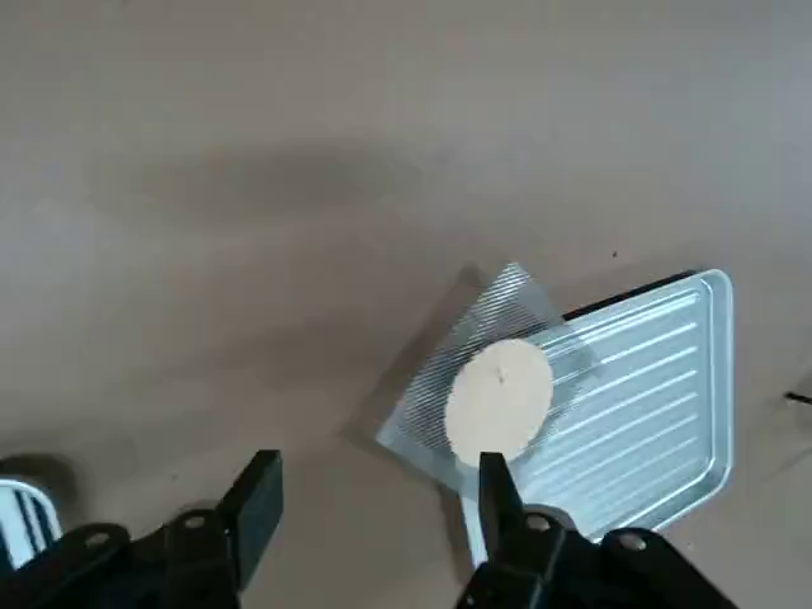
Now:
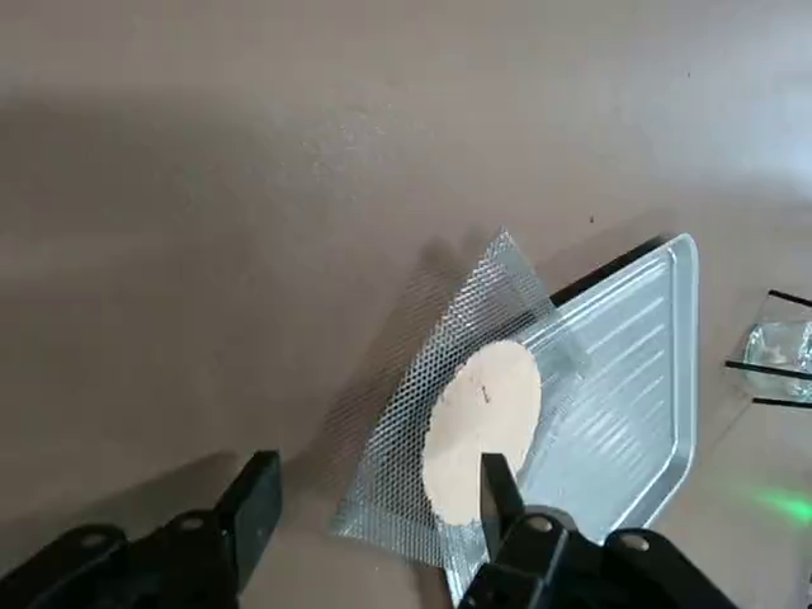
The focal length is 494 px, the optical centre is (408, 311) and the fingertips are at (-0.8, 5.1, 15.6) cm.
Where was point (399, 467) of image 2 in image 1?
[427, 412]
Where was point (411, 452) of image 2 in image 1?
[437, 404]
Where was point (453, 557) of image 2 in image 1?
[468, 490]
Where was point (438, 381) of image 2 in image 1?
[459, 359]
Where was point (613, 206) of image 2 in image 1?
[636, 244]
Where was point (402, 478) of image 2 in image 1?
[429, 420]
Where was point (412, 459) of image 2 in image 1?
[438, 410]
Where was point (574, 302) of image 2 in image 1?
[586, 318]
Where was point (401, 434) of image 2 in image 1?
[430, 391]
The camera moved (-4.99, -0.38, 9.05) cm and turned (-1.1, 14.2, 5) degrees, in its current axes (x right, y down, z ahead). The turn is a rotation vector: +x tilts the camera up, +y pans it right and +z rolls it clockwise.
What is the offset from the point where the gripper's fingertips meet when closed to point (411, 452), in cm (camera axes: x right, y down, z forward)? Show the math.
Same point in image 1: (437, 404)
Lens distortion: small
Corrected for the turn = (437, 404) rotated by (1.1, -14.2, -5) degrees = (321, 398)
Shift in x = 321 - 411 = -90 px
Pixels from centre = 321 - 408 = -87 px
Depth = (focal length * move right - pixels from centre * move ahead) / shift = (494 * (-4.99) - (-87) * 9.05) / (-90) = (-2465.06 - (-787.35)) / (-90) = -1677.71 / (-90) = 18.6 cm
Right of the camera = (x - centre x) * depth / focal length = (411 - 408) * 18.6 / 494 = 0.1 cm
Down from the camera = (y - centre y) * depth / focal length = (452 - 311) * 18.6 / 494 = 5.3 cm
From the fingertips = (right, down, depth) - fingertips = (0.1, 5.3, 18.6) - (-0.8, 5.1, 15.6) = (0.9, 0.2, 3.0) cm
Between the fingers? no
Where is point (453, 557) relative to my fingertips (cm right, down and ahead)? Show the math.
Same point in image 1: (468, 490)
Lens distortion: small
Corrected for the turn = (468, 490) rotated by (1.1, -14.2, -5) degrees = (360, 478)
Shift in x = 360 - 453 = -93 px
Pixels from centre = 360 - 408 = -48 px
Depth = (focal length * move right - pixels from centre * move ahead) / shift = (494 * (-4.99) - (-48) * 9.05) / (-93) = (-2465.06 - (-434.4)) / (-93) = -2030.66 / (-93) = 21.8 cm
Right of the camera = (x - centre x) * depth / focal length = (453 - 408) * 21.8 / 494 = 2.0 cm
Down from the camera = (y - centre y) * depth / focal length = (557 - 311) * 21.8 / 494 = 10.9 cm
From the fingertips = (right, down, depth) - fingertips = (2.0, 10.9, 21.8) - (-0.8, 5.1, 15.6) = (2.8, 5.8, 6.2) cm
Between the fingers? no
